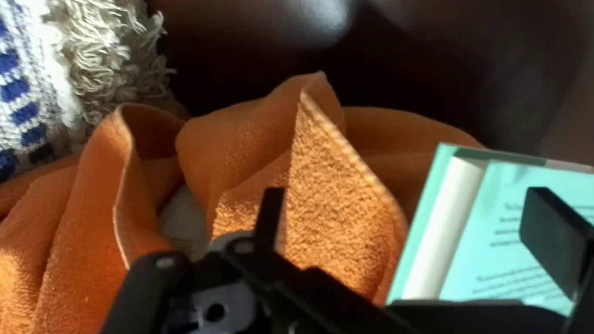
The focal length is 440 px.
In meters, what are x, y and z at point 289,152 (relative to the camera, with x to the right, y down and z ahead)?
(-0.004, -0.008, 0.240)

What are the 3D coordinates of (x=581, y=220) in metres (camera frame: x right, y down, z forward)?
(0.083, 0.016, 0.126)

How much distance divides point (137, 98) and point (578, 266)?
33.3cm

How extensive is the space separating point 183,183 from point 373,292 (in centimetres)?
16.2

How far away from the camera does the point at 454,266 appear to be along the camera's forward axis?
16.9cm

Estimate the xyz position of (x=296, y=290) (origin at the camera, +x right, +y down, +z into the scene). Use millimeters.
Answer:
(0, 25, 91)

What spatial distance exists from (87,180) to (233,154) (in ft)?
0.31

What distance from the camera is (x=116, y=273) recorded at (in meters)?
0.25

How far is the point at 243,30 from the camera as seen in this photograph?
0.33 metres

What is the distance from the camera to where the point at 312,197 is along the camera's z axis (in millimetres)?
216

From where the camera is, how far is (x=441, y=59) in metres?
0.31

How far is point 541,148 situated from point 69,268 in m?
0.34

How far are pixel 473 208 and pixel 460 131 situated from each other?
0.11 m

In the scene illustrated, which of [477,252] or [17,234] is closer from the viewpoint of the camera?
[477,252]

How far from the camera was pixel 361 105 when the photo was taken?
342 millimetres

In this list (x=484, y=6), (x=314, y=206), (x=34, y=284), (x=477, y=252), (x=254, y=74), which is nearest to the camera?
(x=477, y=252)

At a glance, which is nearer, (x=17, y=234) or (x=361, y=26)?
(x=17, y=234)

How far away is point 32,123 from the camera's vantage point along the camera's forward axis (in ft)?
1.02

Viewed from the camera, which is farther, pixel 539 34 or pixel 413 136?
pixel 539 34

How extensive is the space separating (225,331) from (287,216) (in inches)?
3.89

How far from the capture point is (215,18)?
1.092ft

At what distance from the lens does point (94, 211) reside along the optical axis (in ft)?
0.86

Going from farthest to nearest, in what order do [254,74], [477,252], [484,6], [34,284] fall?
[254,74], [484,6], [34,284], [477,252]
